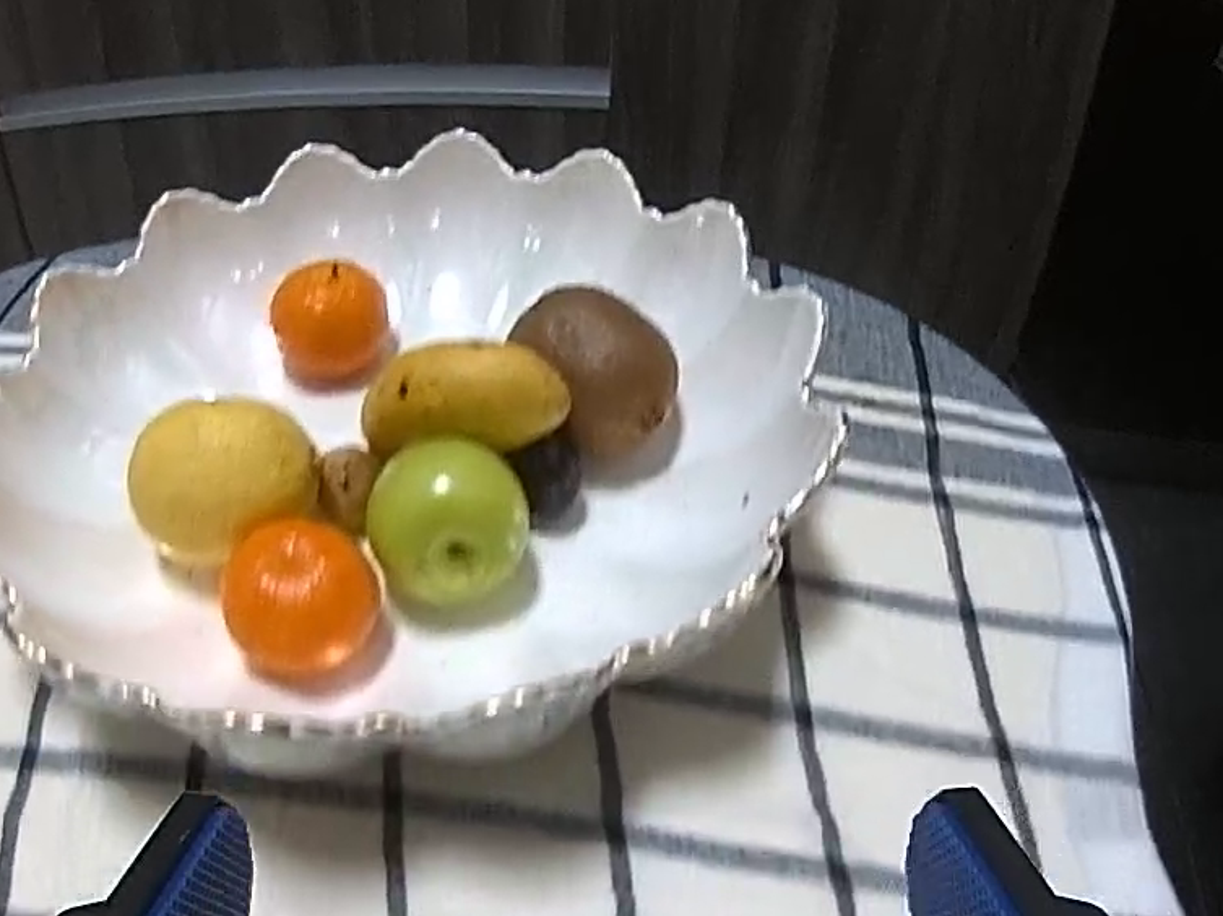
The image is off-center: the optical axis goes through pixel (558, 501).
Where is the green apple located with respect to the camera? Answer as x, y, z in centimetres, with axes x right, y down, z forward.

(-3.5, -0.7, 27.7)

